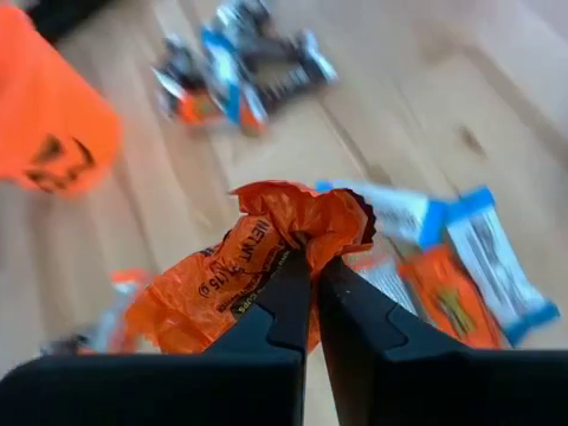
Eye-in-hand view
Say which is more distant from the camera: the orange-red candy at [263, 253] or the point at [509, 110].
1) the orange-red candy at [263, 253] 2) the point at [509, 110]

2) the point at [509, 110]

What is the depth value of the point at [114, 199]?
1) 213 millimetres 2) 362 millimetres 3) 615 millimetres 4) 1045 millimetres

2) 362 millimetres

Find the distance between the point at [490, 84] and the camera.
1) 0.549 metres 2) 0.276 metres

2) 0.276 metres

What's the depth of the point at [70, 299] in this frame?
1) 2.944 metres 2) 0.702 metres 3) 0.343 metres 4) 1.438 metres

3) 0.343 metres

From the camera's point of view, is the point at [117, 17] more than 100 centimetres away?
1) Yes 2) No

2) No

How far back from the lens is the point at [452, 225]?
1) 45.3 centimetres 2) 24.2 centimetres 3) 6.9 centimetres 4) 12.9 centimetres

2) 24.2 centimetres

